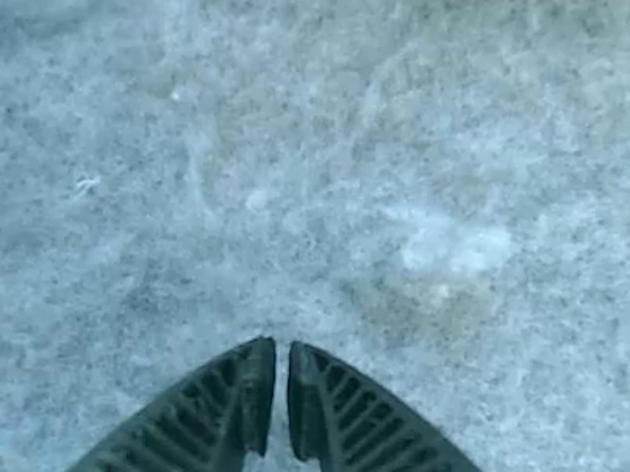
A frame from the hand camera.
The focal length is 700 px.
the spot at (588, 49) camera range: 0.14 m
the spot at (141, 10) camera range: 0.15 m
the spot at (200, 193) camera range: 0.14 m
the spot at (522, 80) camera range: 0.14 m
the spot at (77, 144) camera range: 0.15 m
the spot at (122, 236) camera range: 0.14 m
